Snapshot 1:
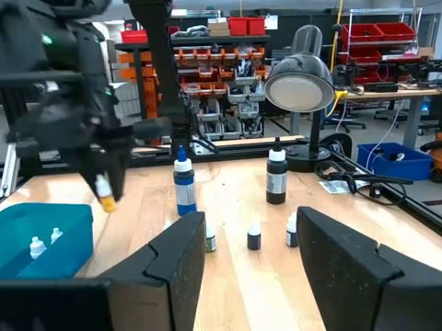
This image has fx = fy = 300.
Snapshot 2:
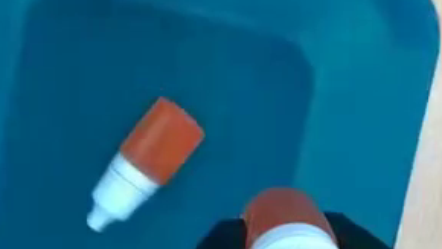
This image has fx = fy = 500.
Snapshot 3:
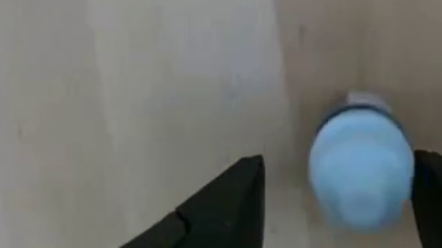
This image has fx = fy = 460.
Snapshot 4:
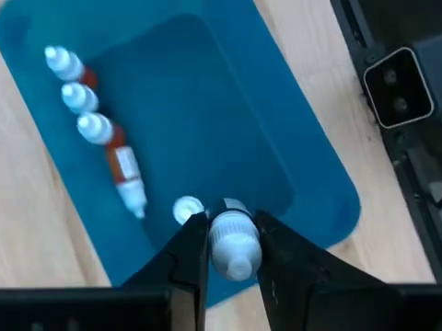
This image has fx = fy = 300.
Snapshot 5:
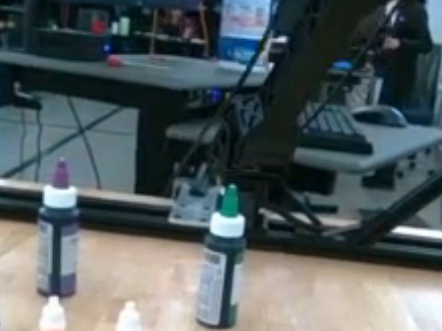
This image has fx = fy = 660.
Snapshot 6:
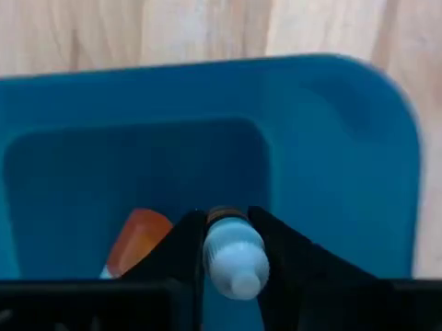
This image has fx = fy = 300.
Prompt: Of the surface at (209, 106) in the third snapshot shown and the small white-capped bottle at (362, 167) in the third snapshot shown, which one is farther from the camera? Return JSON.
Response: {"estimate": "surface at (209, 106) in the third snapshot shown"}

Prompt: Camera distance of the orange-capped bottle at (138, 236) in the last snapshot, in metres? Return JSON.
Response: {"estimate_m": 0.120}

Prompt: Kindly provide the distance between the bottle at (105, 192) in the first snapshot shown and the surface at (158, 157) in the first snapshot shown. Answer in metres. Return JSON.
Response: {"estimate_m": 0.405}

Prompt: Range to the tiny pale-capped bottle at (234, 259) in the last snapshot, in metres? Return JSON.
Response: {"estimate_m": 0.075}

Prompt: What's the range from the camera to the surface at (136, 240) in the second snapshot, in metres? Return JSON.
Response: {"estimate_m": 0.180}

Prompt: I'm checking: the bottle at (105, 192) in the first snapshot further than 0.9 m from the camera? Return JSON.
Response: {"estimate": false}

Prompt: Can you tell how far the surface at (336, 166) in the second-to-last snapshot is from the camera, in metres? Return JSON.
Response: {"estimate_m": 1.026}

